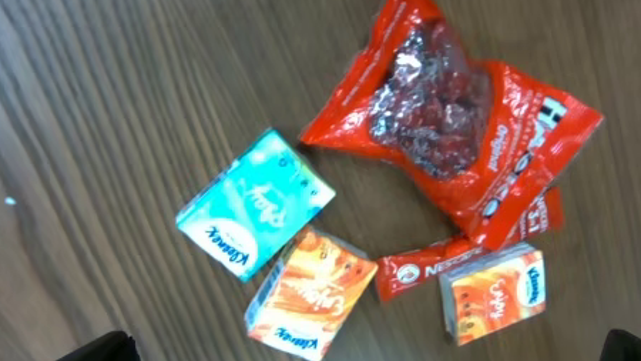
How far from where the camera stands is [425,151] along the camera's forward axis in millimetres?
261

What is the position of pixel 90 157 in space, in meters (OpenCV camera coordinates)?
(-0.123, -0.012, 0.263)

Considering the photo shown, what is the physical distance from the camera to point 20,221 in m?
0.263

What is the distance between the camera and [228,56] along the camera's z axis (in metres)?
0.266

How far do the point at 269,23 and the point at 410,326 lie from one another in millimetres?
225

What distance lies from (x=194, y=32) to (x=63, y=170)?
4.01 inches

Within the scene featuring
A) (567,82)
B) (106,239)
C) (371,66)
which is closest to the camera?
(371,66)

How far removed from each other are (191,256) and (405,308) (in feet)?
0.495

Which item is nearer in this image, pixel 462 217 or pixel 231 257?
pixel 231 257

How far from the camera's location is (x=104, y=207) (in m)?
0.270

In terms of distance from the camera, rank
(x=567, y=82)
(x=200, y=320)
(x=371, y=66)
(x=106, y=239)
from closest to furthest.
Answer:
(x=371, y=66) < (x=106, y=239) < (x=200, y=320) < (x=567, y=82)

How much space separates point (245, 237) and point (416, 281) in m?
0.128

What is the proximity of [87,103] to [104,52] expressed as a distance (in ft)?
0.093

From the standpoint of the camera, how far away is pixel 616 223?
1.159ft

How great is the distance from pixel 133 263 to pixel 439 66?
8.25 inches

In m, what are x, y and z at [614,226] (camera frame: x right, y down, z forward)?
(0.241, 0.037, 0.353)

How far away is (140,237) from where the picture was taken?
0.277 meters

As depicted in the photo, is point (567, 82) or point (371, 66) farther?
point (567, 82)

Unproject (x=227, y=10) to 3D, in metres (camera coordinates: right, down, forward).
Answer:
(-0.050, -0.092, 0.261)

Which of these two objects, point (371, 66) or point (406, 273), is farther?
point (406, 273)

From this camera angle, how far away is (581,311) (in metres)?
0.365

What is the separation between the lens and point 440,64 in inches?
10.15

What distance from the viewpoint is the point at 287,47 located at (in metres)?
0.272
